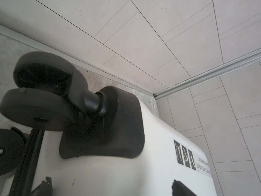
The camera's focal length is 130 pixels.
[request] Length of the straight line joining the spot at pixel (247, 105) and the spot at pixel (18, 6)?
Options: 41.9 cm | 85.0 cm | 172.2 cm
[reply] 85.0 cm
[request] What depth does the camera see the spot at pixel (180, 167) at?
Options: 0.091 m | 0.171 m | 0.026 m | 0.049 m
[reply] 0.171 m
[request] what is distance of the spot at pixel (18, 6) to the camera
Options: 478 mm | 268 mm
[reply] 268 mm
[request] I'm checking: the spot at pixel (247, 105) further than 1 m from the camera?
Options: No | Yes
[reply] No
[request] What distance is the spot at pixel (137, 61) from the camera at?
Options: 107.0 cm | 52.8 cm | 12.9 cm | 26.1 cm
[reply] 52.8 cm
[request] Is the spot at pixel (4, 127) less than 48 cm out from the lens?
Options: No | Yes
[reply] Yes
